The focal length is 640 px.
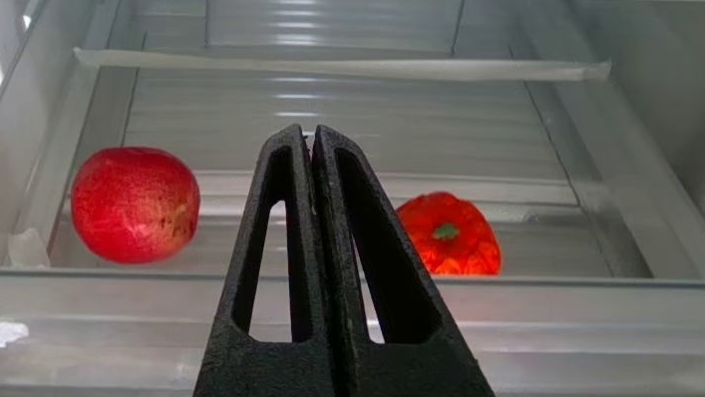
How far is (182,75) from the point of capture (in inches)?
21.59

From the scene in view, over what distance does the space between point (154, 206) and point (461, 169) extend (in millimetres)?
257

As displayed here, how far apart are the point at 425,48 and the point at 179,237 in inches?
11.70

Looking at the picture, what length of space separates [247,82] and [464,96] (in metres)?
0.194

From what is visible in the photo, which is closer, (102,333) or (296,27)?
(102,333)

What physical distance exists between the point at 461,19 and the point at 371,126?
0.129 metres

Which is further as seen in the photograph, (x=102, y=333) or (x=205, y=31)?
(x=205, y=31)

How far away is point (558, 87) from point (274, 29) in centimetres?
24.3

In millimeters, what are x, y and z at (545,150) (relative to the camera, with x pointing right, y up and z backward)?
(157, 41, -564)

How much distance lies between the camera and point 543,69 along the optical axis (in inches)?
21.89

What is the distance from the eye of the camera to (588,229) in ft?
1.703

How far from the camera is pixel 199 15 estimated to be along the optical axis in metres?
0.538

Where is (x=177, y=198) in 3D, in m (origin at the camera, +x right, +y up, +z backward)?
(-0.121, 0.000, -0.431)

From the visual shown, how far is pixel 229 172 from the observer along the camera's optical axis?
1.639 ft

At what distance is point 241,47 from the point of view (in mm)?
561

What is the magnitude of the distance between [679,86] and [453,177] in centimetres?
16.7

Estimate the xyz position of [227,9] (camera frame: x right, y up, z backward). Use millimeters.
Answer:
(-108, 163, -539)

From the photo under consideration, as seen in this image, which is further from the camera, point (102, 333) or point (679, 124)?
point (679, 124)

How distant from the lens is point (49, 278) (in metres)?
0.279

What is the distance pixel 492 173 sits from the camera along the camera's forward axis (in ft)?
1.803

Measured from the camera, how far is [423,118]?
57.3 cm
